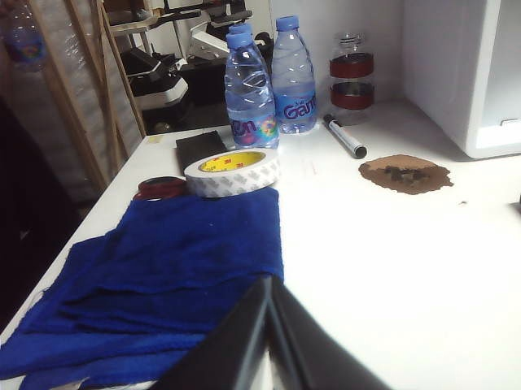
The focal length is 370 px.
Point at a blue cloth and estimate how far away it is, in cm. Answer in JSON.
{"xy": [140, 292], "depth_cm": 30.8}
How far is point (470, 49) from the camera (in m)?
0.40
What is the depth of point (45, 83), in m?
1.63
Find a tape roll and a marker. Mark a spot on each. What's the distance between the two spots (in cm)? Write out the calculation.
Tape roll: pixel (236, 172), depth ≈ 40.6 cm
Marker: pixel (359, 150), depth ≈ 48.3 cm
Difference across the image ≈ 15.8 cm
Depth difference = 48.3 - 40.6 = 7.7 cm
Total distance = √(difference across the image² + depth difference²) = √(15.8² + 7.7²) = 17.6 cm
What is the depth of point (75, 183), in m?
1.90
